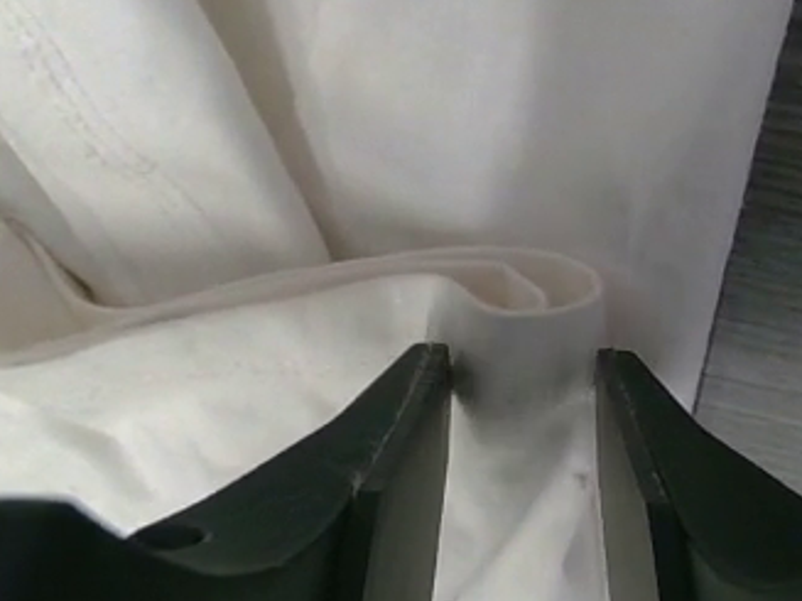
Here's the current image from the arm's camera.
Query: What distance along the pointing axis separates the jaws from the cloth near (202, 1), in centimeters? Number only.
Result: 3.5
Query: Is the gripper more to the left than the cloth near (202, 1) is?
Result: no
